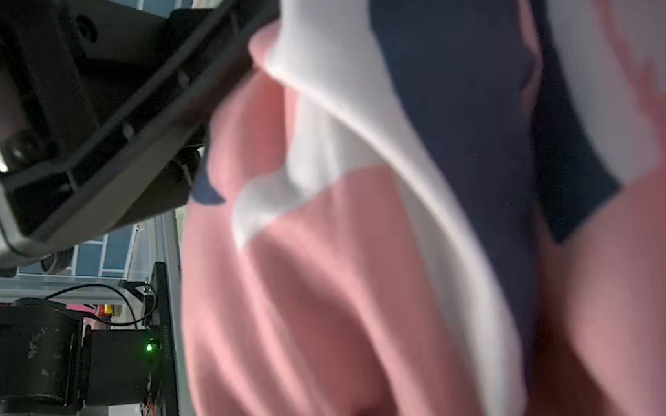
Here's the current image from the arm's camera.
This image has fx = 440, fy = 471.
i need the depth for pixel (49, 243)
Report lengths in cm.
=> The camera is 9.8 cm from pixel (49, 243).
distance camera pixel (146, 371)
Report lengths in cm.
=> It's roughly 37.6 cm from the lens.
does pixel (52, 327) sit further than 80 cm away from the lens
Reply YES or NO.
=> NO
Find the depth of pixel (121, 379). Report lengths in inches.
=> Depth: 14.2 in.
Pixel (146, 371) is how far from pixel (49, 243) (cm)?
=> About 32.4 cm, straight-line.
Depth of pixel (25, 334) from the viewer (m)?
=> It's 0.309 m away.
